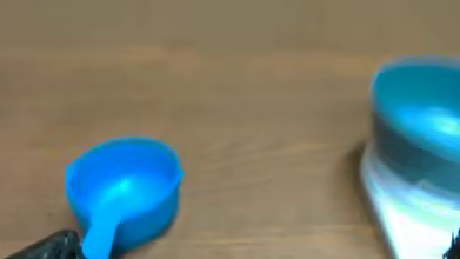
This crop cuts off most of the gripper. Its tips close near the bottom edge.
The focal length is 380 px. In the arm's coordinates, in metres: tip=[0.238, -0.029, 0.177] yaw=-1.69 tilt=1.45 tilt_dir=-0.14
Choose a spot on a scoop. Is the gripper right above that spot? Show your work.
Scoop: at (125, 186)
Going straight down, the gripper lands: below the picture
Offset right in the picture ≈ -0.117 m
Offset up in the picture ≈ 0.193 m
Picture right, in the arm's axes = (cos(yaw), sin(yaw)) = (cos(-1.69), sin(-1.69)) = (-0.119, -0.993)
Picture up, in the arm's axes = (-sin(yaw), cos(yaw)) = (0.993, -0.119)
Move = offset right × picture right + offset up × picture up = -0.117 × (-0.119, -0.993) + 0.193 × (0.993, -0.119) = (0.206, 0.093) m
New position = tip + move = (0.238, -0.029) + (0.206, 0.093) = (0.444, 0.064) m
Distance to move = √(0.206² + 0.093²) = 0.226 m
Lined up (within 0.02 m)? 0.226 ≥ 0.02, so no
